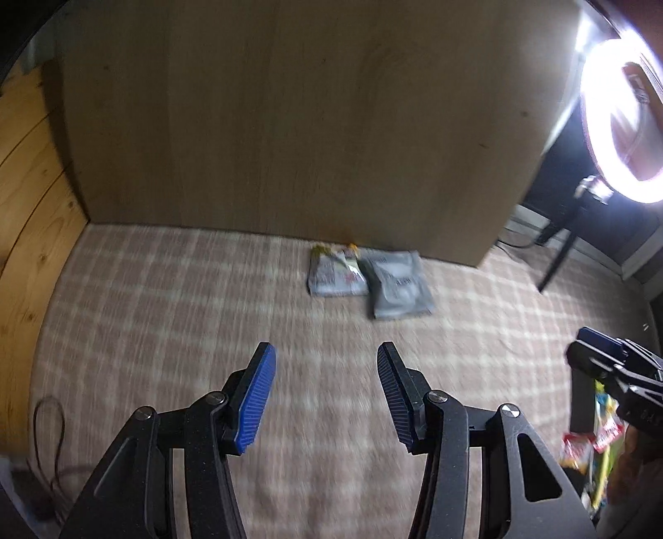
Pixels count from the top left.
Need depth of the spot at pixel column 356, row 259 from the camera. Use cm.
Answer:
26.3
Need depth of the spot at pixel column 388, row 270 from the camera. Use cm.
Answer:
26.2
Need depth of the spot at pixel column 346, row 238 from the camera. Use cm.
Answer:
27.3
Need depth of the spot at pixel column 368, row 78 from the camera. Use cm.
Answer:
15.1
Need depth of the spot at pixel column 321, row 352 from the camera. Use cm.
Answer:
21.3
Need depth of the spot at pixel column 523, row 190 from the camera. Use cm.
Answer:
20.8
